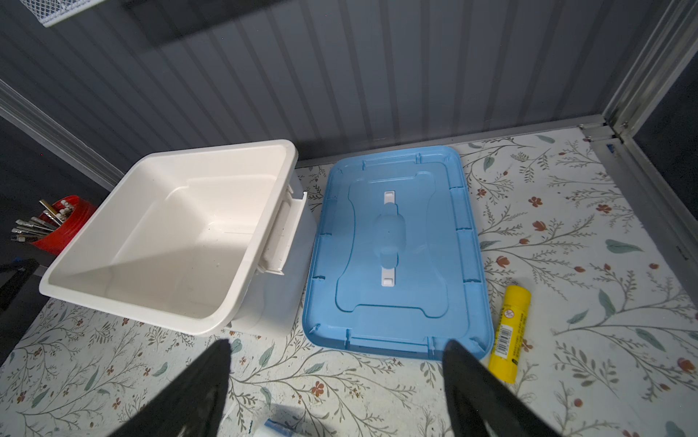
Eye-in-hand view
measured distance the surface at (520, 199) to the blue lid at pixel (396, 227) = 18.9 cm
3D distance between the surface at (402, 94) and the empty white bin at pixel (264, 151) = 27.5 cm
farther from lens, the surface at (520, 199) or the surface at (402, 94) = The surface at (402, 94)
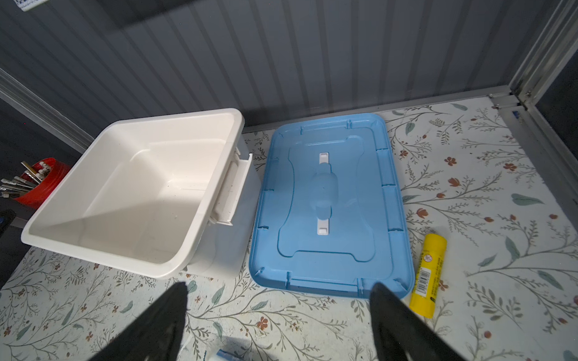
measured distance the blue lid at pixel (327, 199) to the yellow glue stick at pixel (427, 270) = 17.0 cm
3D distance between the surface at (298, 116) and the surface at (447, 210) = 36.9 cm
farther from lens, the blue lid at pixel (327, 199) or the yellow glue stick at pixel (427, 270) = The blue lid
